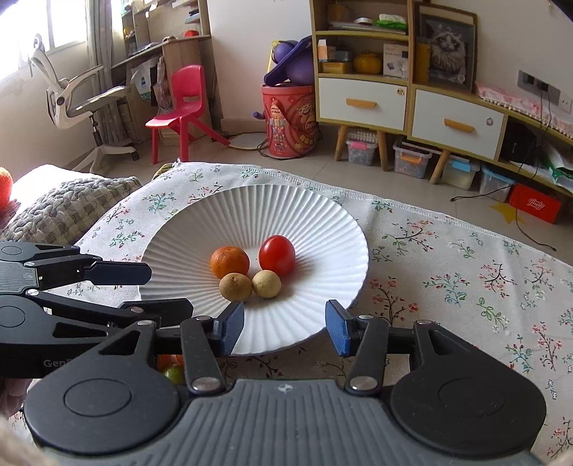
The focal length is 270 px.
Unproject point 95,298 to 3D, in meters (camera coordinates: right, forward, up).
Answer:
(-0.212, 0.240, -0.061)

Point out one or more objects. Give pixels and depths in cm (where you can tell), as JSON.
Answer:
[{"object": "grey knitted cushion", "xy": [68, 204], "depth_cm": 34.0}, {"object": "red chair", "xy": [183, 104], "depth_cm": 127.6}, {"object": "orange fruit", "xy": [179, 360]}, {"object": "floral cloth", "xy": [466, 287], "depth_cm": 22.9}, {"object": "mandarin", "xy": [229, 262], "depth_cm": 23.1}, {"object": "red tomato", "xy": [277, 255], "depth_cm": 23.3}]

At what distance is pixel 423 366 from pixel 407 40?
3.481 feet

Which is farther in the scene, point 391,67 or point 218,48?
point 218,48

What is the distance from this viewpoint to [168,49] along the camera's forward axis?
111.7 cm

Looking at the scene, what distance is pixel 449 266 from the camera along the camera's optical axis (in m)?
0.253

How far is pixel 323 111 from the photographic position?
0.998 metres

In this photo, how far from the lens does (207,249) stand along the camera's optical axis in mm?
271

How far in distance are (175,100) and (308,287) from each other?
150.7 centimetres

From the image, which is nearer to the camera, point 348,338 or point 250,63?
point 348,338

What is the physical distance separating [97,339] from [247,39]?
158.5 centimetres

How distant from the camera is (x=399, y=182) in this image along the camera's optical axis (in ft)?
3.295

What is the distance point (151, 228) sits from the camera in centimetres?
32.7

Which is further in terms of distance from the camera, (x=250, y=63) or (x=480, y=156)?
(x=250, y=63)

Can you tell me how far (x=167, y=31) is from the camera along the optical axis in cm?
135.5

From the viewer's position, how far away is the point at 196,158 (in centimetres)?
131.9

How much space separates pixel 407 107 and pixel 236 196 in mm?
859

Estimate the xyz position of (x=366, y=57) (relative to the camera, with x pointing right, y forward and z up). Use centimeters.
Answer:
(34.3, 87.3, 77.3)
